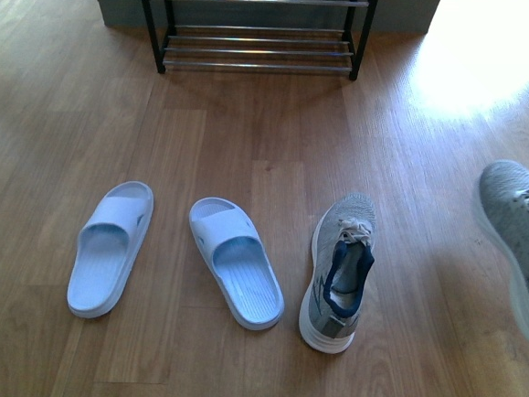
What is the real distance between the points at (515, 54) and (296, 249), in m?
0.945
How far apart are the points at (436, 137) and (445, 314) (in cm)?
40.9
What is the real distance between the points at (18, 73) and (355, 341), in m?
0.992
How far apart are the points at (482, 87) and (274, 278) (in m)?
0.788
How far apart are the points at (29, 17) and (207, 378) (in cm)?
114.5
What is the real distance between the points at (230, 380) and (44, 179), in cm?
52.0
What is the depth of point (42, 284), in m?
0.583
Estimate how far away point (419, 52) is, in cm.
103.4
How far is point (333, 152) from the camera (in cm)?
76.8
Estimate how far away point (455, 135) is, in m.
0.827
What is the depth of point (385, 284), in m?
0.597
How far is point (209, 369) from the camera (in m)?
0.512
